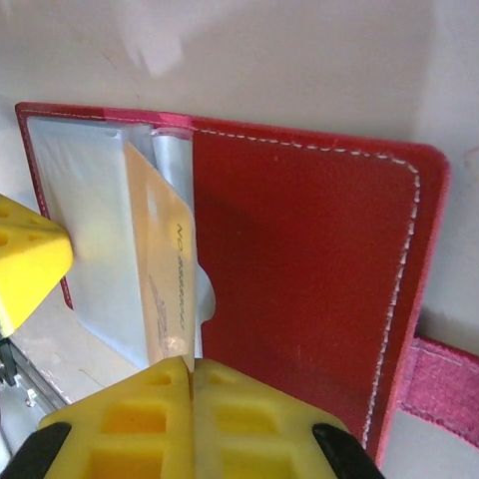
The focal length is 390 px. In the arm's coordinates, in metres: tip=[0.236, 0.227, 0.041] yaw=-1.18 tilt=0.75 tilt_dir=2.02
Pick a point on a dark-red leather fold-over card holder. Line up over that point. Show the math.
Dark-red leather fold-over card holder: at (298, 269)
Where the gripper would land: (253, 328)
Error right in the picture ≈ 0.010 m
Error up in the picture ≈ 0.024 m
Picture right, in the arm's axes = (cos(yaw), sin(yaw)) = (cos(-1.18), sin(-1.18)) = (0.381, -0.925)
Picture up, in the arm's axes = (-sin(yaw), cos(yaw)) = (0.925, 0.381)
Move = error right × picture right + error up × picture up = 0.010 × (0.381, -0.925) + 0.024 × (0.925, 0.381) = (0.026, 0.000) m
New position = tip + move = (0.236, 0.227) + (0.026, 0.000) = (0.262, 0.227) m
Distance to move = √(0.026² + 0.000²) = 0.026 m
Lined up before the move (within 0.02 m)? 0.026 ≥ 0.02, so no
